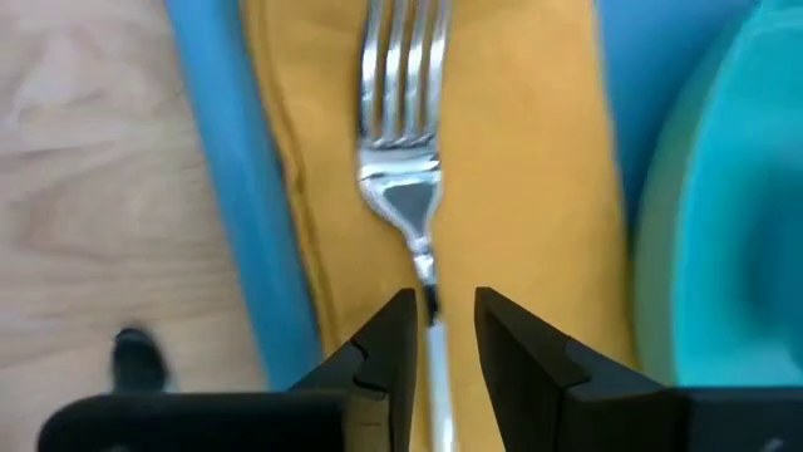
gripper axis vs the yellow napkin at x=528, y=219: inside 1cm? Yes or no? no
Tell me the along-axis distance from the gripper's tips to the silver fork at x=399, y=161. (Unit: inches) approximately 0.8in
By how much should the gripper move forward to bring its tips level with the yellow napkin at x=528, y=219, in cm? approximately 3.4cm
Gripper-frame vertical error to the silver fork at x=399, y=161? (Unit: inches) up: 1.3in
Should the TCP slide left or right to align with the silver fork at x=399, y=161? left
